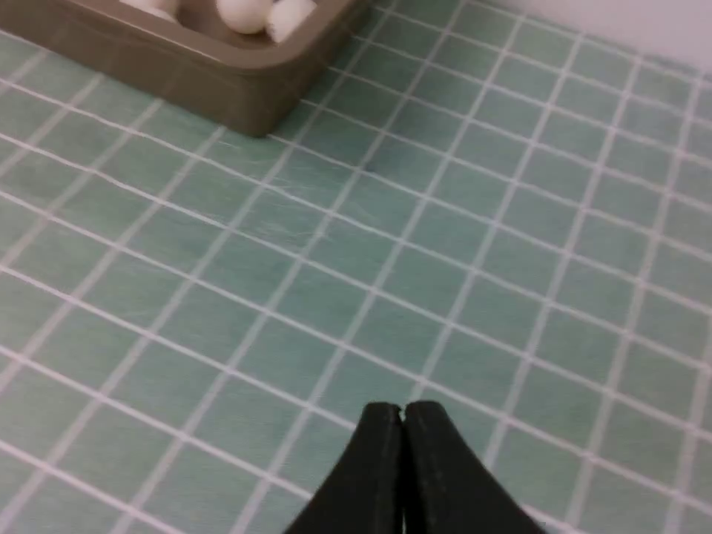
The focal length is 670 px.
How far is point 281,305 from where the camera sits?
1.226 feet

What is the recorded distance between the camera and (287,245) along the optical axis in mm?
396

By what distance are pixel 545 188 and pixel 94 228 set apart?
0.908ft

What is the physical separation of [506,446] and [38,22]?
14.99 inches

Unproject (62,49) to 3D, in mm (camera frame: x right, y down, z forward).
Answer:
(-193, -143, 456)

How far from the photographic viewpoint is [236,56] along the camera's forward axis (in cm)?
35.1

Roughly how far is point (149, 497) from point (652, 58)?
1.508ft

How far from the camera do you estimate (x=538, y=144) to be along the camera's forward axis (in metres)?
0.454

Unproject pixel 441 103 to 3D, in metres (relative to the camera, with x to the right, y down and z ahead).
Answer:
(0.060, -0.114, 0.471)

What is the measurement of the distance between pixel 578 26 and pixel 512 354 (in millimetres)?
294

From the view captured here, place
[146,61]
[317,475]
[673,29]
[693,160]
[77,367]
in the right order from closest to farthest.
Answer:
[317,475], [77,367], [146,61], [693,160], [673,29]

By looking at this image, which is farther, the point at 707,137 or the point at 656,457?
the point at 707,137

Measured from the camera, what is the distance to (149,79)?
43.3 cm

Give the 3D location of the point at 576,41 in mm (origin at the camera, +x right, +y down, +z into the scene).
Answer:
(169, -173, 516)

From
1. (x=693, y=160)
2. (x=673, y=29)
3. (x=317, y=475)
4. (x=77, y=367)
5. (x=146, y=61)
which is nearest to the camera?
(x=317, y=475)

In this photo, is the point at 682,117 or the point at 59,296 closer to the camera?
the point at 59,296

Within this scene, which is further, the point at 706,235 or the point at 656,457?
the point at 706,235

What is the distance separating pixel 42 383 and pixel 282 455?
0.407 ft

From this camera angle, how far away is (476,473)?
88 millimetres

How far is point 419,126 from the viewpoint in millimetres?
457

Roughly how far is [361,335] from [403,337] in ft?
0.075

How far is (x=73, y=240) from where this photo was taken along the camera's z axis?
38.7 centimetres

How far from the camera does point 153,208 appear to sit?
1.324 feet
